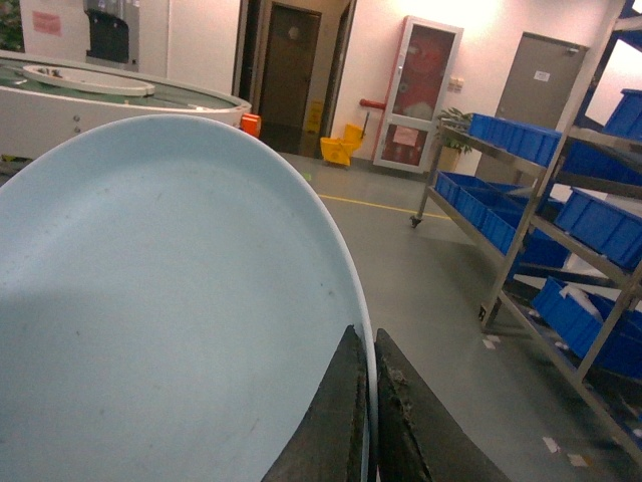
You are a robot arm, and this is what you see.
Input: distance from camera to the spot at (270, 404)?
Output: 4.4 in
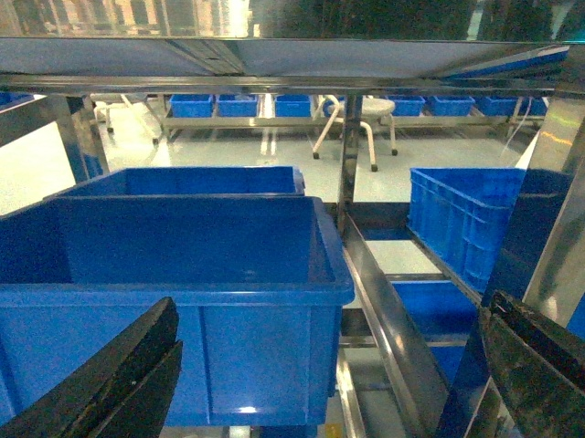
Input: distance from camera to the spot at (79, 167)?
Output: 36.8 in
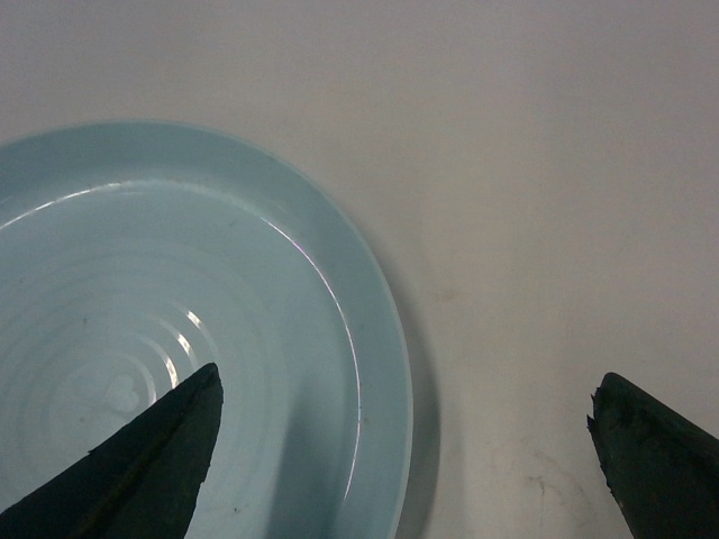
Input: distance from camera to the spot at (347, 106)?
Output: 6.8 in
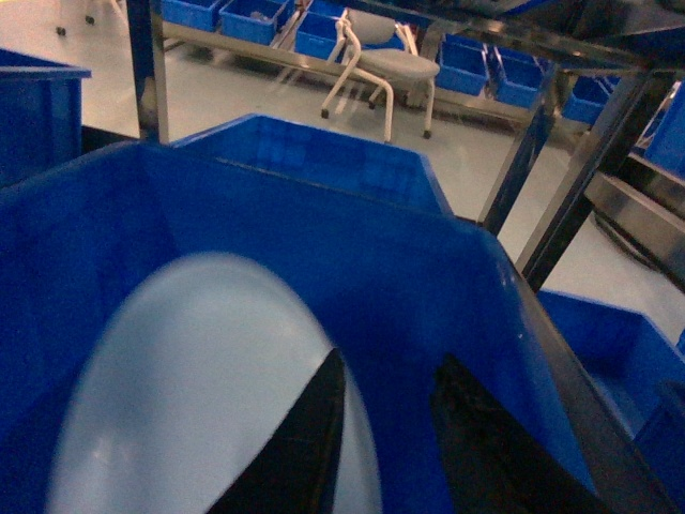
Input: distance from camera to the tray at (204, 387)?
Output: 7.7 in
